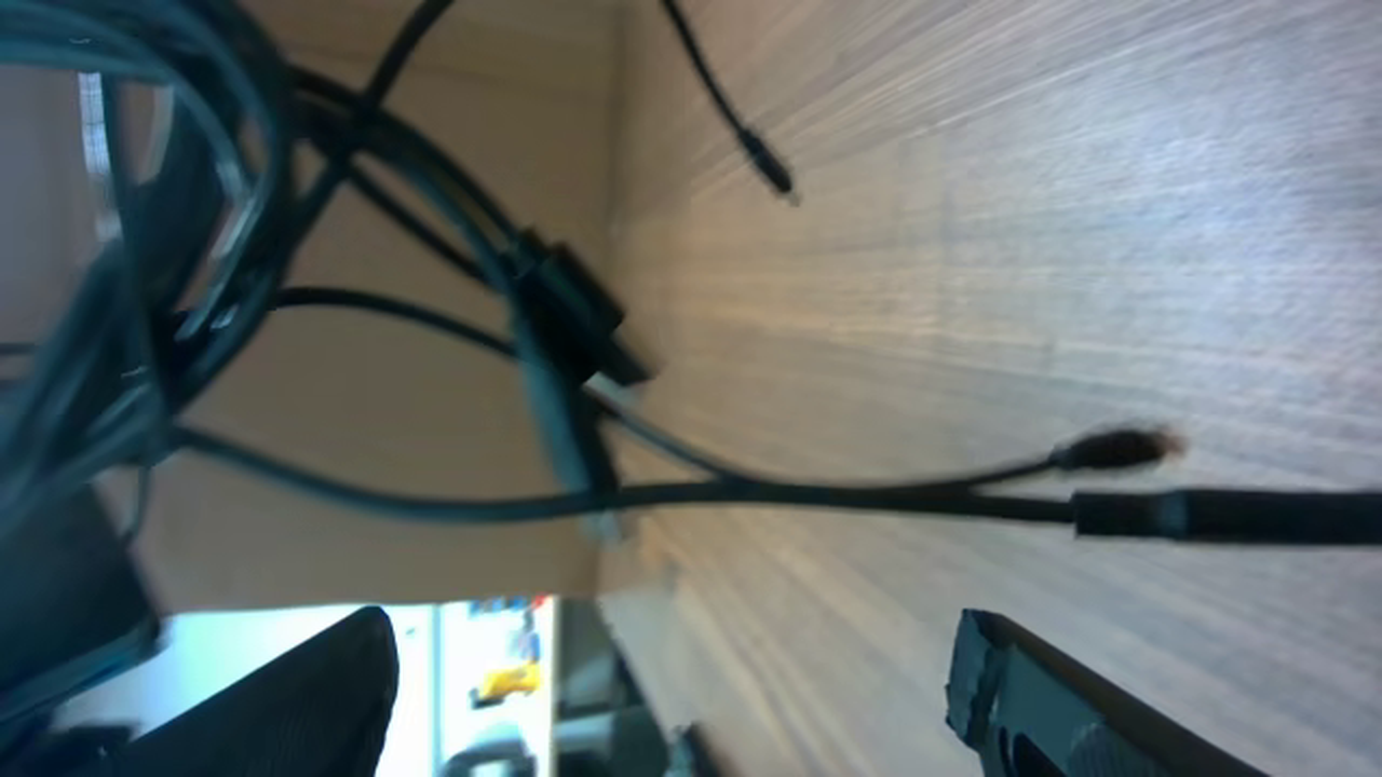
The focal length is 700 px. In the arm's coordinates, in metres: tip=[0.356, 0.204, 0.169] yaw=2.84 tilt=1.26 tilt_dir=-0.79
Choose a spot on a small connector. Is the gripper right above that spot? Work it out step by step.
Small connector: pixel (1119, 450)
Going straight down, the gripper lands: right of the picture
Offset right in the picture ≈ -0.076 m
Offset up in the picture ≈ 0.019 m
Picture right, in the arm's axes = (cos(yaw), sin(yaw)) = (cos(2.84), sin(2.84)) = (-0.955, 0.297)
Picture up, in the arm's axes = (-sin(yaw), cos(yaw)) = (-0.297, -0.955)
Move = offset right × picture right + offset up × picture up = -0.076 × (-0.955, 0.297) + 0.019 × (-0.297, -0.955) = (0.067, -0.041) m
Goal = tip + move = (0.356, 0.204) + (0.067, -0.041) = (0.423, 0.163) m
Length of the move = √(0.067² + (-0.041)²) = 0.079 m
Lined up (within 0.02 m)? 0.079 ≥ 0.02, so no
